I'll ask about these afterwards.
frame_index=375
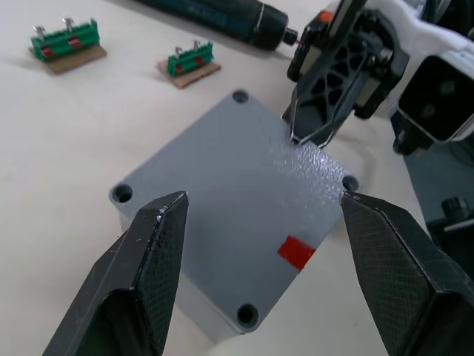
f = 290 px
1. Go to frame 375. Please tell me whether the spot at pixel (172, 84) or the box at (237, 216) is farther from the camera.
the spot at pixel (172, 84)
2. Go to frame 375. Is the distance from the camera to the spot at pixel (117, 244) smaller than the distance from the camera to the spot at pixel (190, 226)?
yes
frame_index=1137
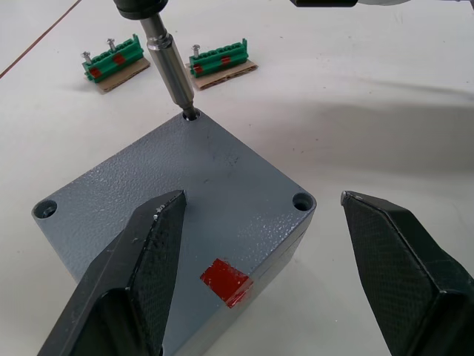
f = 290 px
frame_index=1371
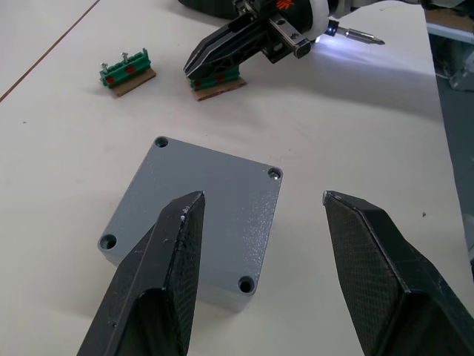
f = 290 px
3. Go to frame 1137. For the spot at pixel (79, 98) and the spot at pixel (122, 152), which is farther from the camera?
the spot at pixel (79, 98)
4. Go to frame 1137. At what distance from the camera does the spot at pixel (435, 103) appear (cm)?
about 21.6 cm
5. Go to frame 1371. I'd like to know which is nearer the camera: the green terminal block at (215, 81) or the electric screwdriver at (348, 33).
the green terminal block
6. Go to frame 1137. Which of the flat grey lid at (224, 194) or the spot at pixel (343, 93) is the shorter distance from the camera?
the flat grey lid at (224, 194)
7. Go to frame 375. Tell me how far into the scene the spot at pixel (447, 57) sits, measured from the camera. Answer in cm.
about 15.6 cm
